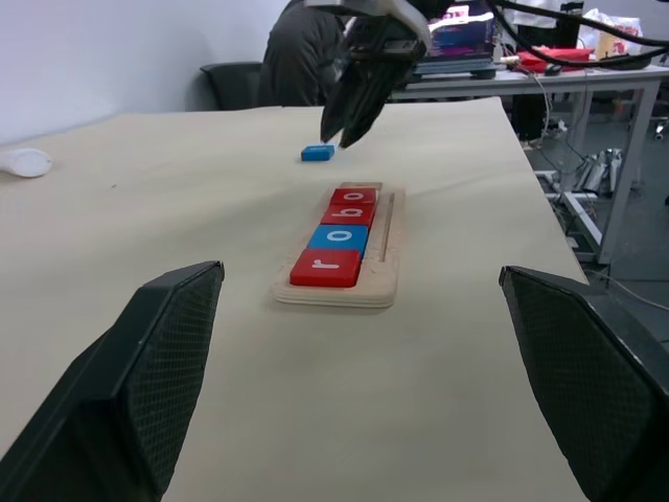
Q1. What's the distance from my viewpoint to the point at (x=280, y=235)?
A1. About 28.4 centimeters

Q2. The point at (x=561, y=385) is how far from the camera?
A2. About 7.5 centimeters

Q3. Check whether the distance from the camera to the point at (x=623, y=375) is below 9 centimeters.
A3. Yes

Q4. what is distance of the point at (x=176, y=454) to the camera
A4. About 7.2 centimeters

